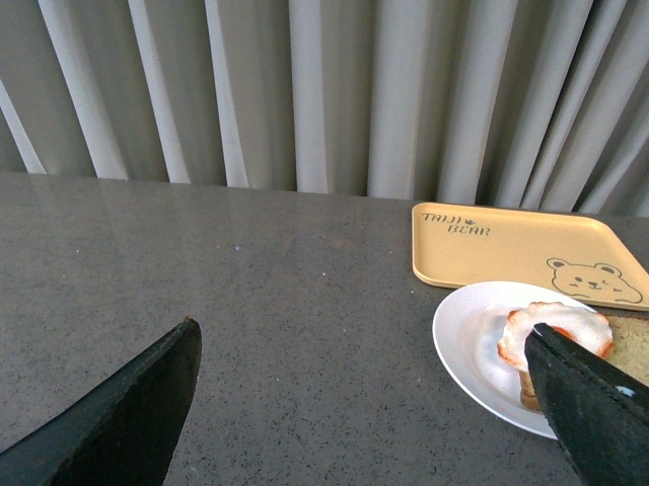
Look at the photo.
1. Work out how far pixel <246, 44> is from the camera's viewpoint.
616 mm.
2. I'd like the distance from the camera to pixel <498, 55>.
560 mm.
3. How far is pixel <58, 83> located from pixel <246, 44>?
378 mm.
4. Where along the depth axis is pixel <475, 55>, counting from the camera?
581 mm.
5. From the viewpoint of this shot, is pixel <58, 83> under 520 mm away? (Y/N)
N.
